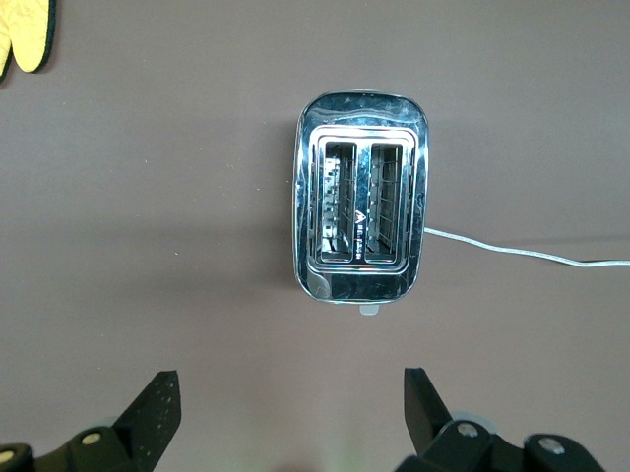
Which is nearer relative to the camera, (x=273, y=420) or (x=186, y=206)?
(x=186, y=206)

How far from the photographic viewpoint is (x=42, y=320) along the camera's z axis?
25.29 inches

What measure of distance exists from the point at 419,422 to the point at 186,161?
567 mm

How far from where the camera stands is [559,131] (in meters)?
0.61

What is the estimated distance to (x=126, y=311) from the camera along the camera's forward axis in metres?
0.64

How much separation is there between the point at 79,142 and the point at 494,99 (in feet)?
2.17

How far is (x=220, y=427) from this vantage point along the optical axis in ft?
2.25

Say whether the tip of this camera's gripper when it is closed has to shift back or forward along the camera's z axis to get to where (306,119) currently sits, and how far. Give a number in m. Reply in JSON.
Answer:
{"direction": "forward", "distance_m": 0.262}

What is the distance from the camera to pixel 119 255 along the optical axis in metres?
0.63

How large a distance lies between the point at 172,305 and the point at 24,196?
0.29 metres

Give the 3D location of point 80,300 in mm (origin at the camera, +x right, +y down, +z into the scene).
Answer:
(-401, 106, 638)

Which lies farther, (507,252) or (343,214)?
(507,252)

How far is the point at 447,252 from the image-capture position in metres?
0.64

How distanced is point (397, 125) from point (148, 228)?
1.410 feet

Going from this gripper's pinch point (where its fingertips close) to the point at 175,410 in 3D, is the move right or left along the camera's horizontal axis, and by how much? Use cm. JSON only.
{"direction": "left", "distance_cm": 4.7}

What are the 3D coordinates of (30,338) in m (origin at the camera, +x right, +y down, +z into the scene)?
(-0.493, 0.174, 0.647)

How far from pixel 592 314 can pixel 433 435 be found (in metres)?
0.71

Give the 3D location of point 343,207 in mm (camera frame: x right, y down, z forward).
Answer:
(34, -40, 511)

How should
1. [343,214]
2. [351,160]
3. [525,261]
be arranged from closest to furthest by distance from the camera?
[351,160]
[343,214]
[525,261]

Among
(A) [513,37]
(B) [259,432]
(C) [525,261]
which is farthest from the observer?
(B) [259,432]

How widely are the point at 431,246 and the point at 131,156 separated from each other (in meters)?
0.51

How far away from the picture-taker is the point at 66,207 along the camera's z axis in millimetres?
611

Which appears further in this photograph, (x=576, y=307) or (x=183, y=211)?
(x=576, y=307)

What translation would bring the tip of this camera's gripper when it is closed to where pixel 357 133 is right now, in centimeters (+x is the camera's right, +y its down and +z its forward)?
(5.6, -17.7, 26.4)

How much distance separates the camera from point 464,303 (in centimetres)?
65.7

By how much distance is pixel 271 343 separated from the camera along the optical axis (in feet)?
2.17

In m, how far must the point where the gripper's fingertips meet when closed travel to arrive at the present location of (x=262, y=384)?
0.56
